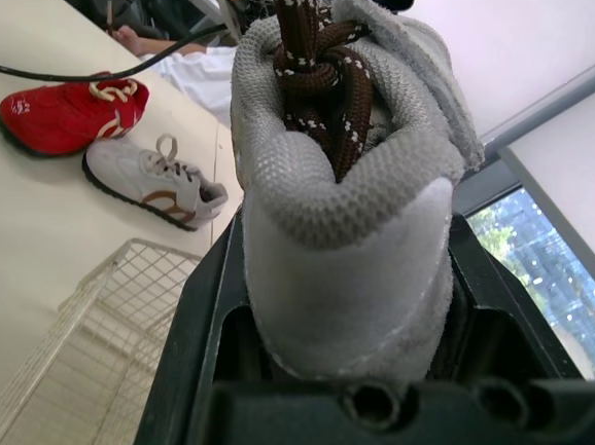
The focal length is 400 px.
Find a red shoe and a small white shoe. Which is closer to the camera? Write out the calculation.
Red shoe: at (50, 121), depth: about 38.1 cm
Small white shoe: at (149, 180), depth: about 42.7 cm
Comparison: 38.1 < 42.7
Answer: red shoe
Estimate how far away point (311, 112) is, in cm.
6.9
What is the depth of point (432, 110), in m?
0.066
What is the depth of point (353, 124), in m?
0.064
